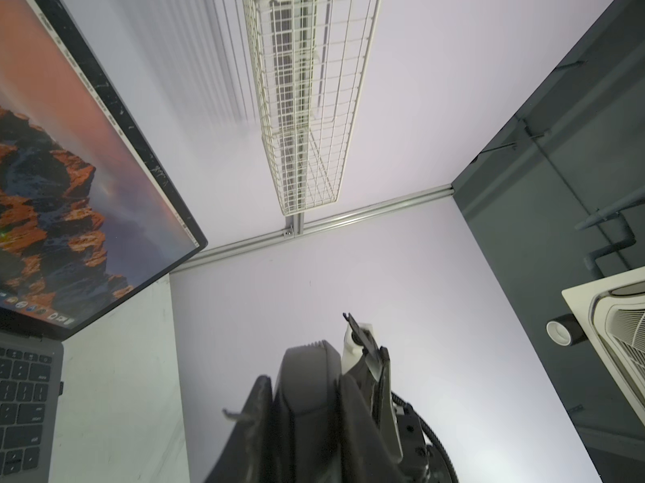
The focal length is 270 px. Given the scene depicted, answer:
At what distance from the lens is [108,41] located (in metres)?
0.289

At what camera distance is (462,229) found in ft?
3.020

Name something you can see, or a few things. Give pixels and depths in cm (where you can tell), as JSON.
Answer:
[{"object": "mouse", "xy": [304, 389], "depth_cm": 8.2}, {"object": "basket", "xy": [304, 105]}]

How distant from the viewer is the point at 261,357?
732mm

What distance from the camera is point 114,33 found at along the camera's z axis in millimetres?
286

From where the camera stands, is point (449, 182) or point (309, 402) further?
point (449, 182)

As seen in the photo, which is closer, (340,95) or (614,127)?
(340,95)

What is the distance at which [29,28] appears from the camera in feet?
0.480

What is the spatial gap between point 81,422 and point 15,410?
0.352 feet

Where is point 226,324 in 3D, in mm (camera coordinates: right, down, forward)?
(-273, 219, 753)

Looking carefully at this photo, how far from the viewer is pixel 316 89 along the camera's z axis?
1.410 ft

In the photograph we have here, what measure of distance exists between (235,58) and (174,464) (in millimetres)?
698

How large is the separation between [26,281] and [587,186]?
3.108m

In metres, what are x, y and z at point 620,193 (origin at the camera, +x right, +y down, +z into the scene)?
(2.109, -0.318, 2.045)

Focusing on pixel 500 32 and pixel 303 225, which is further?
pixel 303 225

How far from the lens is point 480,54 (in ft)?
1.616

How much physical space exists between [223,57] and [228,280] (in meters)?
0.578

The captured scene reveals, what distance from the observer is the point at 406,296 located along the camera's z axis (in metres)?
0.824
